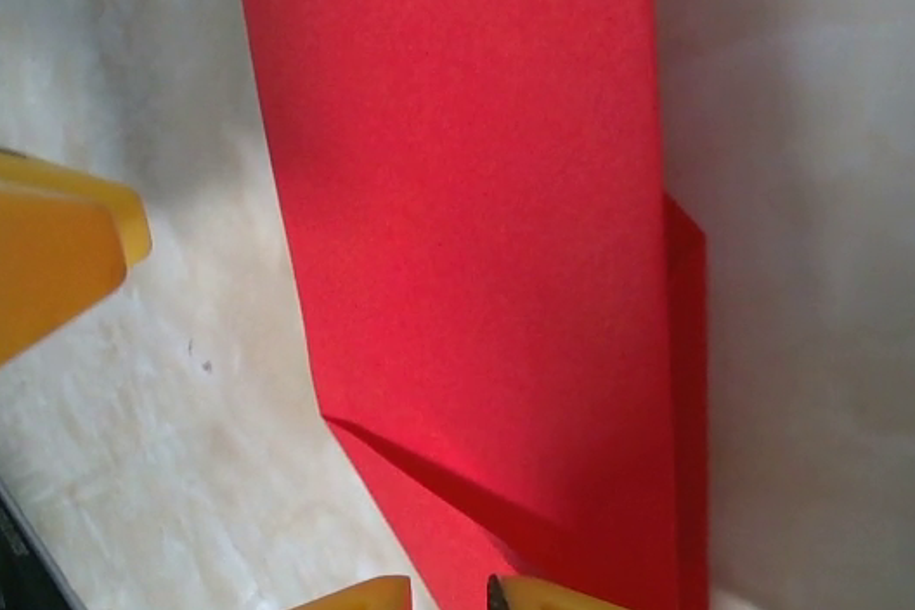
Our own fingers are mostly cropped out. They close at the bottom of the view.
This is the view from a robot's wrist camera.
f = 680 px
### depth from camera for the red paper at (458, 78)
3.6 inches.

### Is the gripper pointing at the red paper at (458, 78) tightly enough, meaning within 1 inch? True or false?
False.

